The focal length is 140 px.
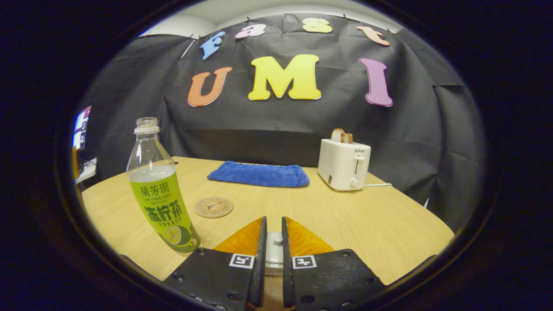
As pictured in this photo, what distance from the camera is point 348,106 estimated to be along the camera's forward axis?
53.0 centimetres

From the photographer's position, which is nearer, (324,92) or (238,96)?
(324,92)

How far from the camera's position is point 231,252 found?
7.1 cm

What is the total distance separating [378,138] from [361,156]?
31.2cm

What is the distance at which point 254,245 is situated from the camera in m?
0.08

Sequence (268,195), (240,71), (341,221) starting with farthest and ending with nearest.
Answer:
(240,71) > (268,195) > (341,221)

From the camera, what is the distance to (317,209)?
29.9 cm

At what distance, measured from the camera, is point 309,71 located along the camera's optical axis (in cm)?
54.6

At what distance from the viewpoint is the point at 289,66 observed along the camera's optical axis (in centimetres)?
56.7

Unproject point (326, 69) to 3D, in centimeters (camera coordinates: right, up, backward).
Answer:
(24.5, 50.9, -51.8)

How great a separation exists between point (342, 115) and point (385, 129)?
0.784ft

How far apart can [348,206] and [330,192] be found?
0.306ft

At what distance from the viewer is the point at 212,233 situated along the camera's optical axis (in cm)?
19.2

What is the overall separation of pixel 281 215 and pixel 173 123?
101.9cm

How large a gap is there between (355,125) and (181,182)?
2.499 feet

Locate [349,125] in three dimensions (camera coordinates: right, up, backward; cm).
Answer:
(32.9, 17.5, -55.7)

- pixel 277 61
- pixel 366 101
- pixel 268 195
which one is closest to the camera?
pixel 268 195

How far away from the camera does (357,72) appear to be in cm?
46.2

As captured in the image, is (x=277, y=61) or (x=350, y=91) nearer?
(x=350, y=91)

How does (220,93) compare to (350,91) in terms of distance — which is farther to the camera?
(220,93)

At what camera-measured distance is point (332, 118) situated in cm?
56.7

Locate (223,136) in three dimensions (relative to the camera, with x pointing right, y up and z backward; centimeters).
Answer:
(-29.7, 13.9, -69.4)

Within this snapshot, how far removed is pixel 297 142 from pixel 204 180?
0.44 meters
